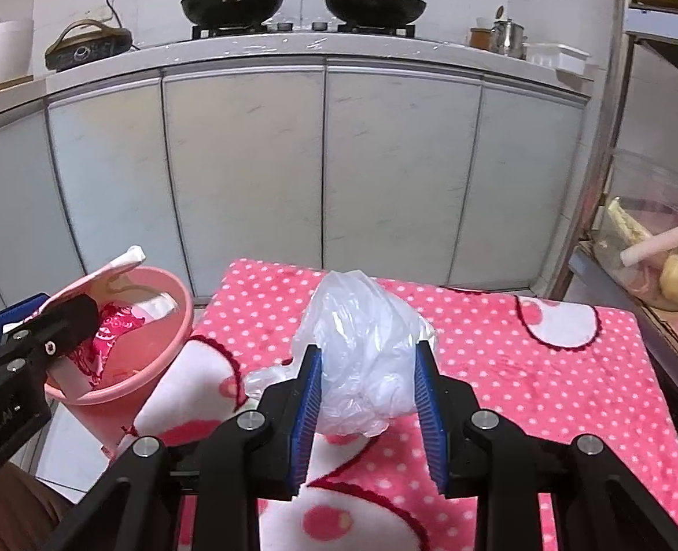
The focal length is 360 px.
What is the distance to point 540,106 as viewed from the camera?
0.784 m

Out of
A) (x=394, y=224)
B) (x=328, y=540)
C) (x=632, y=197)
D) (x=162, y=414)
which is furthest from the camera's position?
(x=394, y=224)

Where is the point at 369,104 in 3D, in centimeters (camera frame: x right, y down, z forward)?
(6.6, -40.0, 76.7)

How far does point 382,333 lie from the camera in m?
0.115

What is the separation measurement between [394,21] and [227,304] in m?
0.947

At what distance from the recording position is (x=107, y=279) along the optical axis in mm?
138

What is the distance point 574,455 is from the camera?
2.29 inches

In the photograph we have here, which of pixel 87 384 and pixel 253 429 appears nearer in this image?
pixel 253 429

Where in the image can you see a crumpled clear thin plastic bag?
(359, 355)

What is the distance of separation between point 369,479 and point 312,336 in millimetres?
171

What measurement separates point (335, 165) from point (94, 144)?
2.149 feet

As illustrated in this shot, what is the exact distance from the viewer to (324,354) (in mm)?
115

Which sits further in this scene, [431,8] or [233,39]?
[431,8]

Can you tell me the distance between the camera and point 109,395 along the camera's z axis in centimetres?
26.0

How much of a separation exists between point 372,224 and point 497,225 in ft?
1.283

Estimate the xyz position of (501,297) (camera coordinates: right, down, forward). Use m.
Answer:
(0.185, 0.027, 0.378)

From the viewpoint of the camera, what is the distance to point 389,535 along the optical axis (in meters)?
0.191

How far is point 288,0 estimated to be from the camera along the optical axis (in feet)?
3.321
